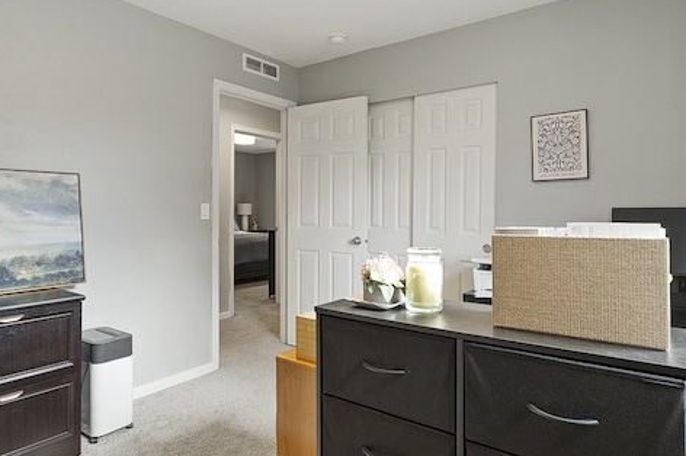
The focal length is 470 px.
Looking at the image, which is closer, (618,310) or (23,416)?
(618,310)

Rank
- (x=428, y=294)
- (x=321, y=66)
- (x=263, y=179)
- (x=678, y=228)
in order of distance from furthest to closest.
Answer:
1. (x=263, y=179)
2. (x=321, y=66)
3. (x=678, y=228)
4. (x=428, y=294)

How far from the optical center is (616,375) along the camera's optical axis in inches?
40.0

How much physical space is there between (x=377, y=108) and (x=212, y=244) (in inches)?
69.2

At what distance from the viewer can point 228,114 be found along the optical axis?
5134mm

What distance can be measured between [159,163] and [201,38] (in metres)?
1.02

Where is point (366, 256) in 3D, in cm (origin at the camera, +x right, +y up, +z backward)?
(19, -23, -392)

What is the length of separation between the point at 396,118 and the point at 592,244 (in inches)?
114

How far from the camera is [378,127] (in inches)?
156

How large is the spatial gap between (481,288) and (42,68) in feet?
9.60

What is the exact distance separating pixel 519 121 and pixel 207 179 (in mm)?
2273

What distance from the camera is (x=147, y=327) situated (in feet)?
10.4

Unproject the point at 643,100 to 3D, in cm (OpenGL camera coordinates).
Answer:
(176, 75, -281)

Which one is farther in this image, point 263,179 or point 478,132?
point 263,179

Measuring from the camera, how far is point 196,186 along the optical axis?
11.3 ft

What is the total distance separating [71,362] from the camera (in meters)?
2.33

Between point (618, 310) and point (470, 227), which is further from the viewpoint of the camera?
point (470, 227)

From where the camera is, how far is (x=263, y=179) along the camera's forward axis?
9.69 m

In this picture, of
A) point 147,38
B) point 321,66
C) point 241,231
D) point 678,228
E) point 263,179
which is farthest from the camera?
point 263,179

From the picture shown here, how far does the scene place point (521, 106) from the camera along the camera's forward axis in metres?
3.24

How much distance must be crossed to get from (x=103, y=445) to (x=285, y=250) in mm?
2340

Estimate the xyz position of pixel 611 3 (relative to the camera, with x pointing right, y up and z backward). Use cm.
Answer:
(163, 137, -290)

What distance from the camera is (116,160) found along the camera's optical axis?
293 centimetres
